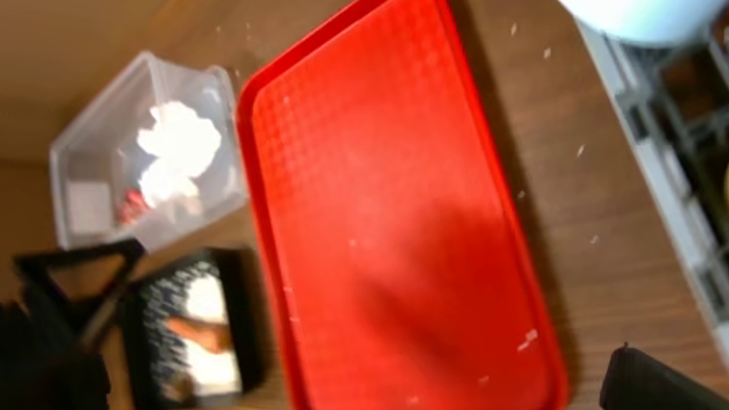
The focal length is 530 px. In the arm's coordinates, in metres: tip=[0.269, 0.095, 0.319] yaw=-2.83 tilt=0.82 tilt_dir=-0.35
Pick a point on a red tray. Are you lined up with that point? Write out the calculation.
Red tray: at (420, 356)
Spot straight below the gripper: (676, 247)
Offset right in the picture ≈ -0.198 m
Offset up in the picture ≈ -0.110 m
Picture right, in the arm's axes = (cos(yaw), sin(yaw)) = (cos(-2.83), sin(-2.83)) = (-0.952, -0.307)
Picture up, in the arm's axes = (-sin(yaw), cos(yaw)) = (0.307, -0.952)
Move = offset right * picture right + offset up * picture up = -0.198 * (-0.952, -0.307) + (-0.110) * (0.307, -0.952) = (0.155, 0.166) m
New position = tip + move = (0.269, 0.095) + (0.155, 0.166) = (0.424, 0.261) m
Distance to move = sqrt(0.155^2 + 0.166^2) = 0.227 m
Lined up (within 0.02 m)? 0.227 >= 0.02, so no
